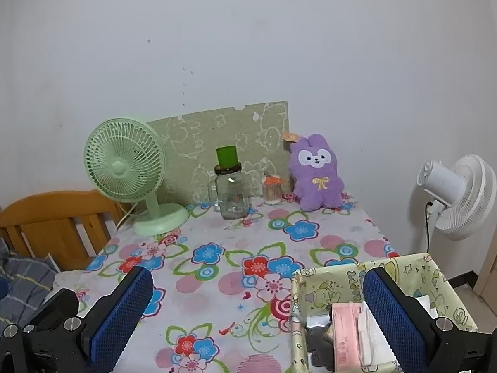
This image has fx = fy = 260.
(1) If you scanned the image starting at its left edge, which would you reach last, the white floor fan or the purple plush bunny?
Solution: The white floor fan.
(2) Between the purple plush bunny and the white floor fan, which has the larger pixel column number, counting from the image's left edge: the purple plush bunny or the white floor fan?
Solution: The white floor fan.
